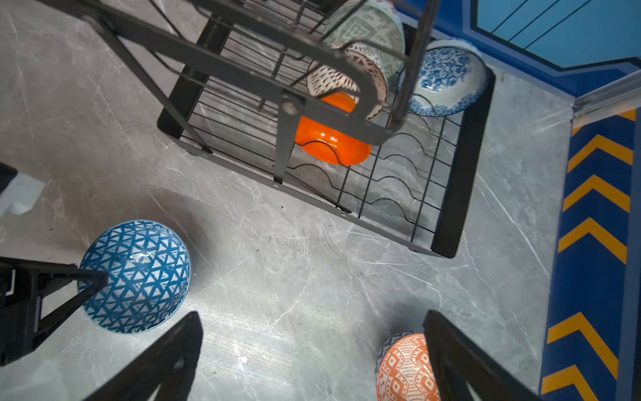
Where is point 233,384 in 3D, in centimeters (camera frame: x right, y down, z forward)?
(-10.8, 24.1, 30.5)

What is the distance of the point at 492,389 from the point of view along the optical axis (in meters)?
0.06

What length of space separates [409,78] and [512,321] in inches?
18.23

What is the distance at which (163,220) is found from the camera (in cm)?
31.7

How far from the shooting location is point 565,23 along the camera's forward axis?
377 millimetres

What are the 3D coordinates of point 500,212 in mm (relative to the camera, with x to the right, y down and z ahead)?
(332, 30, 397)

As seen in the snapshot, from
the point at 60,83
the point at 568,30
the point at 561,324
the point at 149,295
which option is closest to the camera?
the point at 149,295

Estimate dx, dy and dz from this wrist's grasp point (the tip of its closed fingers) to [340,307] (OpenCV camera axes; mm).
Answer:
(42, 108, 243)

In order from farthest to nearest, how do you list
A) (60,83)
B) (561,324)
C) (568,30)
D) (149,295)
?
(561,324), (568,30), (60,83), (149,295)

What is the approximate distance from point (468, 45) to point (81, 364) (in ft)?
2.05

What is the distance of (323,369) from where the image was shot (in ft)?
1.06

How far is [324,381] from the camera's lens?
32.2 centimetres

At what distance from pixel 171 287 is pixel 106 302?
0.06 metres

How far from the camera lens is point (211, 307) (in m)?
0.31

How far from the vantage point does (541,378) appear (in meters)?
0.41

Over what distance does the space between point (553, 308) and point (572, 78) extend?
427mm

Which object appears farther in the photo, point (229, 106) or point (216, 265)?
point (229, 106)

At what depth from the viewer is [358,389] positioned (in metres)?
0.33

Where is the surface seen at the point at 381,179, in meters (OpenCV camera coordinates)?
(0.112, -0.023, 0.369)

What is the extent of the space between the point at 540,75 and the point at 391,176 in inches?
16.03

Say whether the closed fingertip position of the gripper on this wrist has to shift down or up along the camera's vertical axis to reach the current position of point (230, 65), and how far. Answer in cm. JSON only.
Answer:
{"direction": "up", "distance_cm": 10.5}

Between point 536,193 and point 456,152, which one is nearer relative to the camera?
point 456,152

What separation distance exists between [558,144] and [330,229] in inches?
18.83

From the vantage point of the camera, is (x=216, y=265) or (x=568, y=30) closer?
(x=216, y=265)

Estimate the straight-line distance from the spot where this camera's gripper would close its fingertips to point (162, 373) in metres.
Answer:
0.05

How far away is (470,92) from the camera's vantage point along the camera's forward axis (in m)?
0.34

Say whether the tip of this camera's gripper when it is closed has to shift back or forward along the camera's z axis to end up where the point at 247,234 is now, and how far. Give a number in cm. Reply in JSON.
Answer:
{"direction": "forward", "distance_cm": 23.7}
